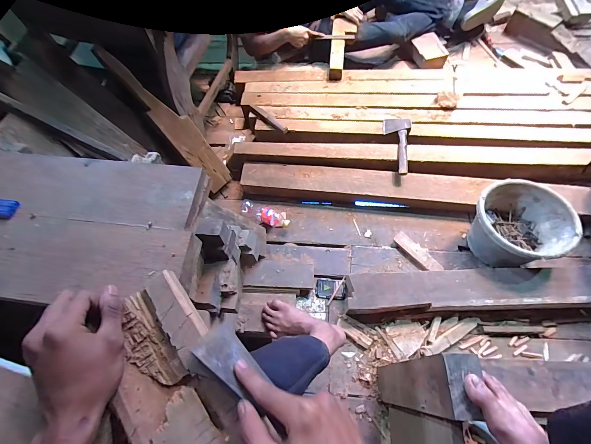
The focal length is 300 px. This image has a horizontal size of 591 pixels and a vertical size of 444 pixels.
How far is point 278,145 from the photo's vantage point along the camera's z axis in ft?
3.92

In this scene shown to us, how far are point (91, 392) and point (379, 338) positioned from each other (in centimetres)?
84.8

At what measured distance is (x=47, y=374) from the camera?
265mm

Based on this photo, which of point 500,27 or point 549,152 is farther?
point 500,27

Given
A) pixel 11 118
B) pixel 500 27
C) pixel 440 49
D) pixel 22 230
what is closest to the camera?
pixel 22 230

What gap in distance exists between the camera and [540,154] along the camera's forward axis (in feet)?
3.77

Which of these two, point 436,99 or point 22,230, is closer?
point 22,230

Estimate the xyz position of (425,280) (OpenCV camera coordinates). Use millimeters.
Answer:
(417, 187, 951)

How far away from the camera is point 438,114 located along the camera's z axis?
121.5 centimetres

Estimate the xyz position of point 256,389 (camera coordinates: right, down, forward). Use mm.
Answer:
(-35, 152, 267)

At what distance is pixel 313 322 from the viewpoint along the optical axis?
745mm

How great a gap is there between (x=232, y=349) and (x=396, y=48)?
1.72 metres

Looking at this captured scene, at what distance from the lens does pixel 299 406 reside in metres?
0.24

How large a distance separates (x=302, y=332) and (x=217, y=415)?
457mm

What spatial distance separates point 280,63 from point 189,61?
646 millimetres

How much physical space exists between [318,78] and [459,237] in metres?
0.90

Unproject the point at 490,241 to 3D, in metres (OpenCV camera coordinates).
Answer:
(0.616, 0.060, 0.932)

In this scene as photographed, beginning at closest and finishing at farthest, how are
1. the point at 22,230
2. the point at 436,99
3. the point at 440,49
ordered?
the point at 22,230
the point at 436,99
the point at 440,49

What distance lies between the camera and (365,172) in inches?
45.30

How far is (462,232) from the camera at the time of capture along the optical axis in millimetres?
1122

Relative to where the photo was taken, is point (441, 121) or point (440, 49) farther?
point (440, 49)

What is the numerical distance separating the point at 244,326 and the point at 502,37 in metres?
1.92

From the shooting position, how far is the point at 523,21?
1512 millimetres
